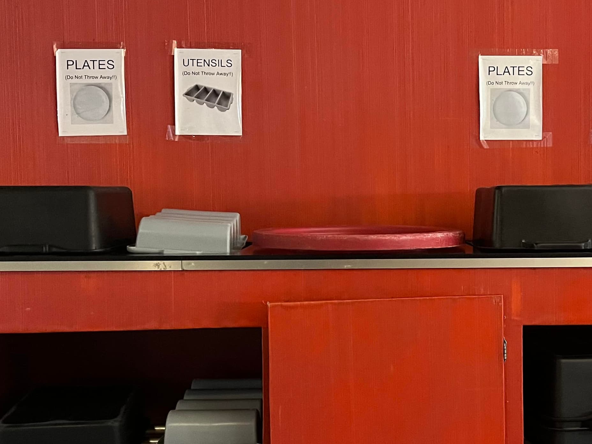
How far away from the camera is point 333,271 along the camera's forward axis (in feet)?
7.21

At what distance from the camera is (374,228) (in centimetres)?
270

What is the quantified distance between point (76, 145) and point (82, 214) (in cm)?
62

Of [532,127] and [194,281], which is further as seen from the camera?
[532,127]

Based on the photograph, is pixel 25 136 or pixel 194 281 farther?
pixel 25 136

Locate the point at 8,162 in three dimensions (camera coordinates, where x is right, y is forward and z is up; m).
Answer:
(-0.95, 2.90, 0.20)

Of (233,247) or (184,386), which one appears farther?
(184,386)

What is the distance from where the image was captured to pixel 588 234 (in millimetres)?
2250

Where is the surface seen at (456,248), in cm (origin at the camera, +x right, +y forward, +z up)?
(46, 237, -8)

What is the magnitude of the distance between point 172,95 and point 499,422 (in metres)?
1.52

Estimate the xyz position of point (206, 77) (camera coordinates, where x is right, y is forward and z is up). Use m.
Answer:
(-0.29, 2.85, 0.48)

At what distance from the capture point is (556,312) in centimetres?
216

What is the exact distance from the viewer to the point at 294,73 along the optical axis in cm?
283

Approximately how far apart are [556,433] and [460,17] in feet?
4.62

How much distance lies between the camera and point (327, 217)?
112 inches

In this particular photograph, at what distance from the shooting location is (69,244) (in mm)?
2327

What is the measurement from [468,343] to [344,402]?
354 millimetres

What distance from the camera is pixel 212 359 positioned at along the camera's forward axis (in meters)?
2.88

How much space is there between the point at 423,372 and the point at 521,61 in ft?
4.02

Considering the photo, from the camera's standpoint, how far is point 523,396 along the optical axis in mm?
2305

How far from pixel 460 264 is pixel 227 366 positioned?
1042 millimetres
